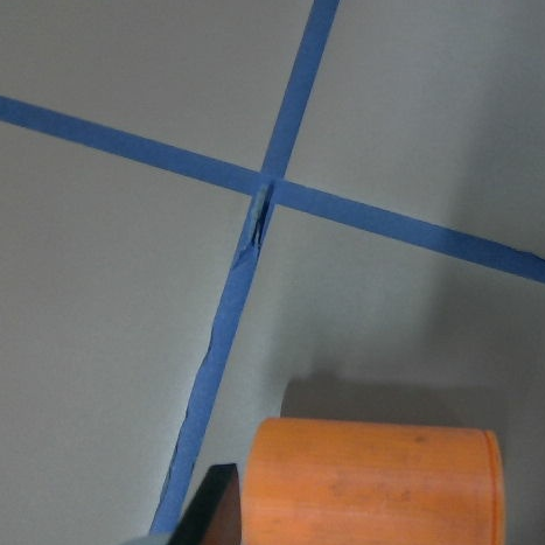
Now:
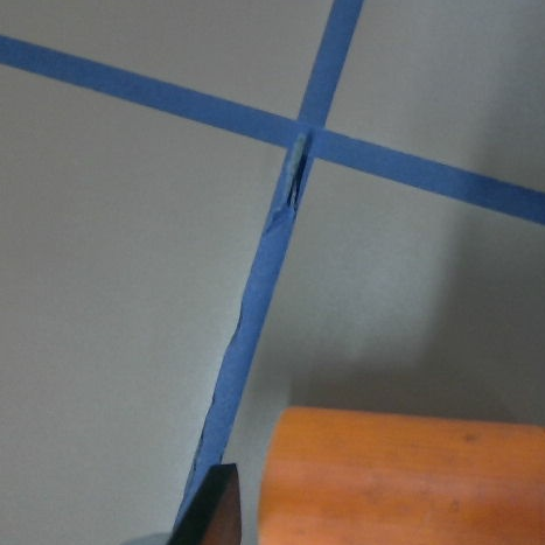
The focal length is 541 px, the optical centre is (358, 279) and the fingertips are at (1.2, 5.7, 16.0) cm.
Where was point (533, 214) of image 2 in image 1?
[459, 251]
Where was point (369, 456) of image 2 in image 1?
[335, 456]
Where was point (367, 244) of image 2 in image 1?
[321, 278]
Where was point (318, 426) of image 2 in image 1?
[292, 432]
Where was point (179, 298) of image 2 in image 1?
[156, 325]
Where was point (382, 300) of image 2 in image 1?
[333, 326]
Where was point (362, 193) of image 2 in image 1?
[316, 234]
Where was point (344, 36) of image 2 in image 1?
[301, 102]
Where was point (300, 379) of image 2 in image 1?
[263, 394]
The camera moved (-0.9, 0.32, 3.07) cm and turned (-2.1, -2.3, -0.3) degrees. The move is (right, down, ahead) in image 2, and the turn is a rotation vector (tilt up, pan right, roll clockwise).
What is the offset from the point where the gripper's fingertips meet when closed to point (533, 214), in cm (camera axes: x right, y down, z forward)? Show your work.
Match in image 1: (459, 251)
Lens distortion: small
Without the rotation = (459, 251) rotated by (2.1, 2.3, 0.3) degrees = (482, 231)
Disparity in x = 482 - 533 = -51 px
Pixels from centre = 482 - 358 = 124 px
Depth = (focal length * move right - pixels from centre * move ahead) / disparity = (541 * (-0.9) - 124 * 3.07) / (-51) = (-486.9 - 380.68) / (-51) = -867.58 / (-51) = 17.0 cm
Right of the camera = (x - centre x) * depth / focal length = (533 - 358) * 17.0 / 541 = 5.5 cm
Down from the camera = (y - centre y) * depth / focal length = (214 - 279) * 17.0 / 541 = -2.0 cm
From the fingertips = (right, down, depth) - fingertips = (5.5, -2.0, 17.0) - (1.2, 5.7, 16.0) = (4.3, -7.7, 1.0) cm
Between the fingers? no
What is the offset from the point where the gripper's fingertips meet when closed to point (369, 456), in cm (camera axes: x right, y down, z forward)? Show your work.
Match in image 1: (335, 456)
Lens distortion: small
Without the rotation = (335, 456) rotated by (2.1, 2.3, 0.3) degrees = (356, 434)
Disparity in y = 434 - 456 = -22 px
Pixels from centre = 434 - 279 = 155 px
Depth = (focal length * move down - pixels from centre * move ahead) / disparity = (541 * 0.32 - 155 * 3.07) / (-22) = (173.12 - 475.85) / (-22) = -302.73 / (-22) = 13.8 cm
Right of the camera = (x - centre x) * depth / focal length = (369 - 358) * 13.8 / 541 = 0.3 cm
Down from the camera = (y - centre y) * depth / focal length = (456 - 279) * 13.8 / 541 = 4.5 cm
From the fingertips = (right, down, depth) - fingertips = (0.3, 4.5, 13.8) - (1.2, 5.7, 16.0) = (-0.9, -1.2, -2.2) cm
Between the fingers? maybe
